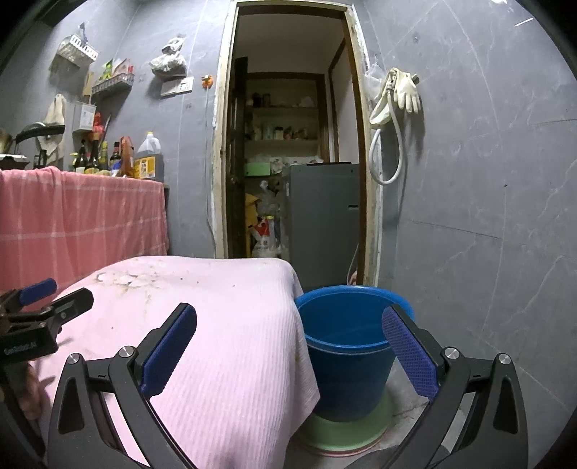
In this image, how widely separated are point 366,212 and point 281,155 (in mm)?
1399

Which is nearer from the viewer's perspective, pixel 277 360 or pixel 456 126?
pixel 277 360

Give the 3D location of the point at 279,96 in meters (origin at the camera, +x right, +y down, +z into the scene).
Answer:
(-0.069, -1.529, 2.010)

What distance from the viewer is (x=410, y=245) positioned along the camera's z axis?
0.862 m

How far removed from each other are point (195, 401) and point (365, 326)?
0.500 metres

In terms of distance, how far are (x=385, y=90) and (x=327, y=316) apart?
921mm

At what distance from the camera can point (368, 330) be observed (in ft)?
1.732

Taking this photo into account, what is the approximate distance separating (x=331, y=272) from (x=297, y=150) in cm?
134.2

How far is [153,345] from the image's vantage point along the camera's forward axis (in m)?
0.069

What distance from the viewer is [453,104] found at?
475 mm

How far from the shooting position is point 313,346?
0.337 m

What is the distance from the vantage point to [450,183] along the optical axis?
584mm

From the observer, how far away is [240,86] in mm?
1565

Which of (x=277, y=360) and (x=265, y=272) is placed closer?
(x=277, y=360)

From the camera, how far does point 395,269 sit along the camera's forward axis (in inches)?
39.04

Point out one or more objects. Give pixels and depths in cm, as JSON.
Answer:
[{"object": "blue bucket", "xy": [346, 357], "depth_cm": 31.2}]

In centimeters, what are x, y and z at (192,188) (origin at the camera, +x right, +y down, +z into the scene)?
(-40.7, -22.6, 88.9)
